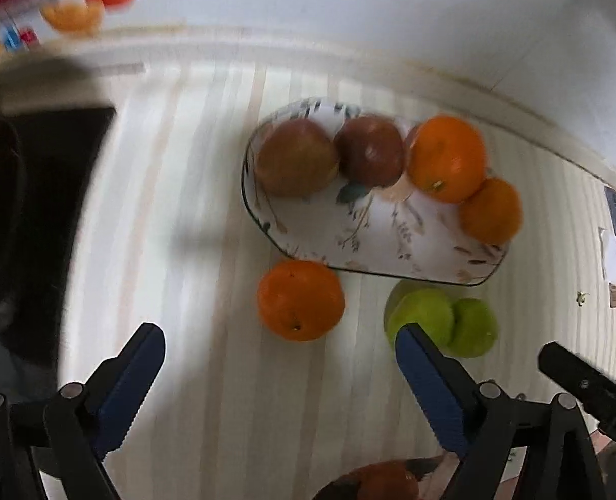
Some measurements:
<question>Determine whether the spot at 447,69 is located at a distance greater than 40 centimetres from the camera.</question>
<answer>No.</answer>
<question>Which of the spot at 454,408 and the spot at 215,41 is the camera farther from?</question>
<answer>The spot at 215,41.</answer>
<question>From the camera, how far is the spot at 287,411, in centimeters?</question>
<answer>23.7 centimetres.</answer>
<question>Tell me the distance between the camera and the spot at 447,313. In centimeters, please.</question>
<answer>24.0 centimetres.</answer>
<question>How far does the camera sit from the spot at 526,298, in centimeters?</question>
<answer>31.1 centimetres.</answer>
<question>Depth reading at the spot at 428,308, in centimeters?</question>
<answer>23.8 centimetres.</answer>
